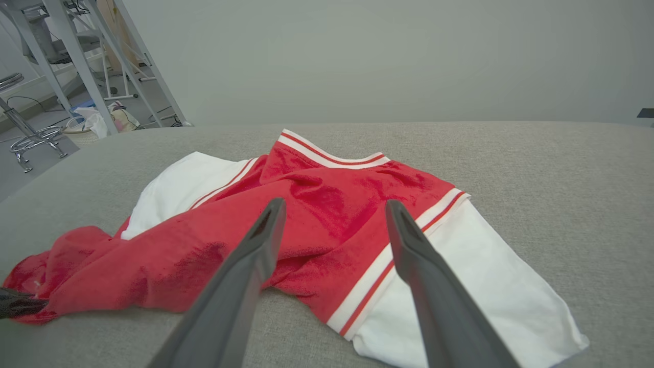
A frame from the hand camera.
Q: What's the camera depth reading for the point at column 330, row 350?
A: approx. 16.5 centimetres
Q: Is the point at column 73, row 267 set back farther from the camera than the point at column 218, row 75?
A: no
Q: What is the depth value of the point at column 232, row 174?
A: approx. 30.2 centimetres
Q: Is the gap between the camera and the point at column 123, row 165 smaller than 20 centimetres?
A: no
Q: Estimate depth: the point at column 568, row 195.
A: approx. 23.1 centimetres
